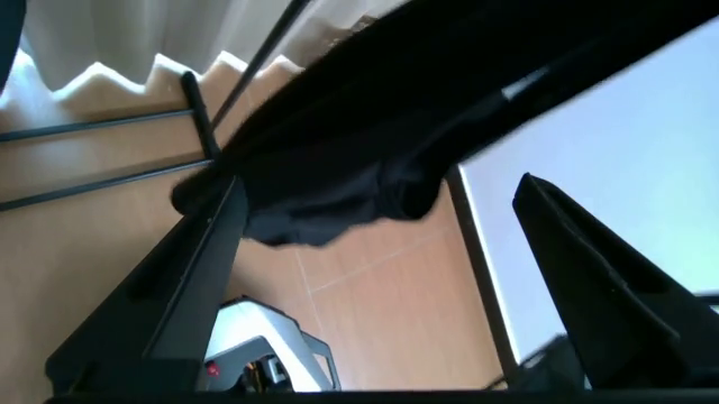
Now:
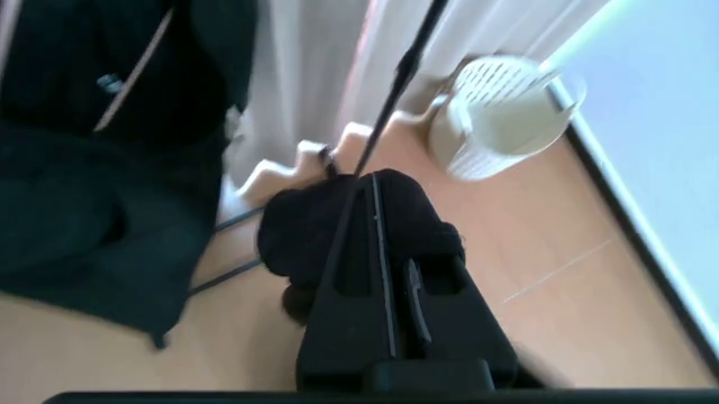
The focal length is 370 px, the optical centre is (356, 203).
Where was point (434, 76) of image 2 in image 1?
[331, 25]
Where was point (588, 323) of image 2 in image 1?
[422, 297]
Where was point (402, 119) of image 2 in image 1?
[287, 65]
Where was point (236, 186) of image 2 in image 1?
[47, 85]
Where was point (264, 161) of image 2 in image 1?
[98, 63]
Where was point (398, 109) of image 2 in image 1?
[284, 51]
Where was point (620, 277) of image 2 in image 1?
[453, 259]
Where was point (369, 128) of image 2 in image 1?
[244, 62]
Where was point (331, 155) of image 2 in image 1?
[197, 83]
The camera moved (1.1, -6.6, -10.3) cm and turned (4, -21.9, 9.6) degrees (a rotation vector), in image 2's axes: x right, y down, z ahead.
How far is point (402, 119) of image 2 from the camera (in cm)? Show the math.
Match in image 1: (287, 65)
Lens distortion: small
Without the rotation = (287, 65) rotated by (-4, 21.9, -9.6) degrees = (410, 96)
Disparity in y = 96 - 119 = -23 px
Pixels from centre = 96 - 203 = -107 px
Depth = (focal length × move down - pixels from centre × move ahead) / disparity = (370 × (-6.6) - (-107) × (-10.3)) / (-23) = (-2442 - 1102.1) / (-23) = -3544.1 / (-23) = 154.1 cm
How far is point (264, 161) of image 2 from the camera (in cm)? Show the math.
Match in image 1: (98, 63)
Lens distortion: small
Without the rotation = (98, 63) rotated by (-4, 21.9, -9.6) degrees = (260, 138)
Disparity in y = 138 - 161 = -23 px
Pixels from centre = 138 - 203 = -65 px
Depth = (focal length × move down - pixels from centre × move ahead) / disparity = (370 × (-6.6) - (-65) × (-10.3)) / (-23) = (-2442 - 669.5) / (-23) = -3111.5 / (-23) = 135.3 cm
